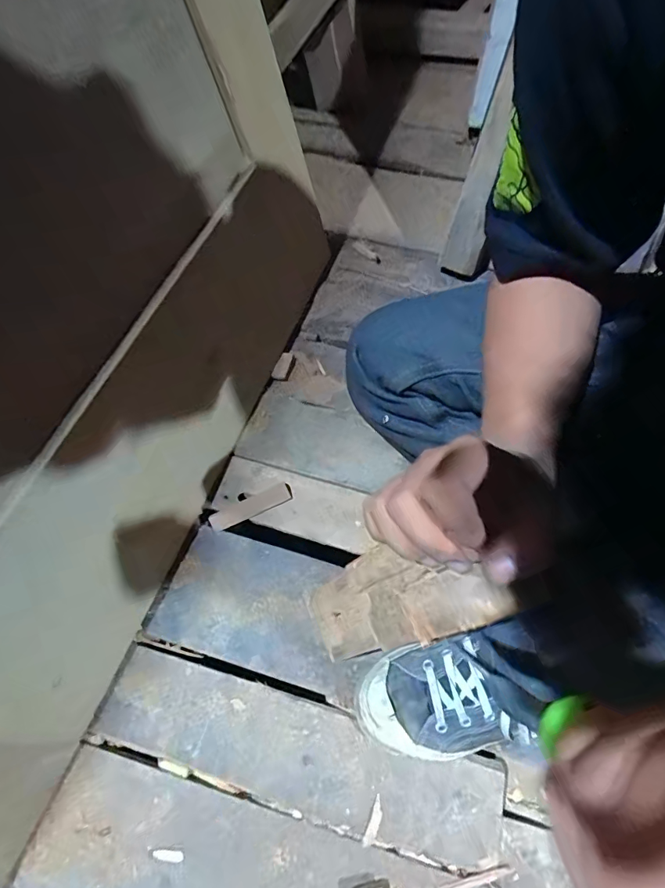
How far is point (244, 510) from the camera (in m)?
0.530
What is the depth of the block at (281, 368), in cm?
61.3
